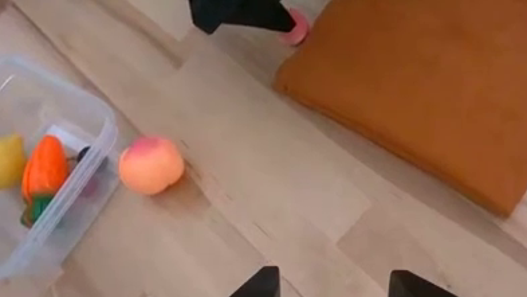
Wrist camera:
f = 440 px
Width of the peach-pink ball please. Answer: 0.051 meters
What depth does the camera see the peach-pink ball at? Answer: 0.361 meters
